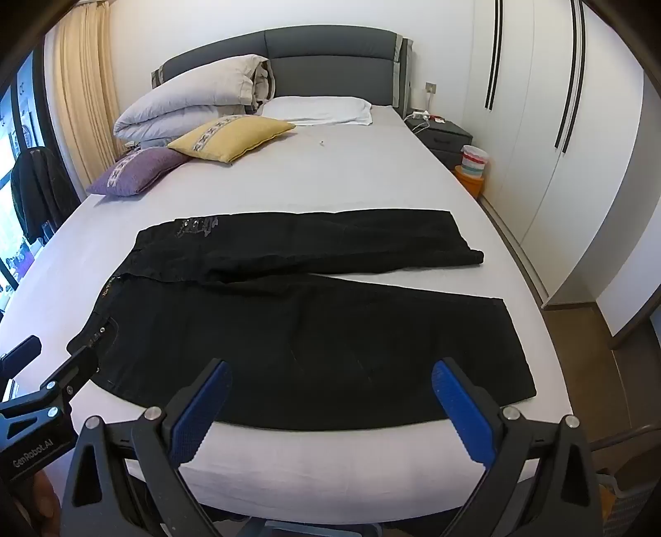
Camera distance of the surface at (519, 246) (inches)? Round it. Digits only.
45
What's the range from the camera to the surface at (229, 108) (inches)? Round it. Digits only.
42
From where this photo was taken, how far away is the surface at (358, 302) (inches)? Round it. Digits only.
14
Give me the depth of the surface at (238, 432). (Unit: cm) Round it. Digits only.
24
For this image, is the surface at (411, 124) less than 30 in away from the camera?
no
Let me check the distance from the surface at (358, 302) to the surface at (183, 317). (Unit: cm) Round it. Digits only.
26
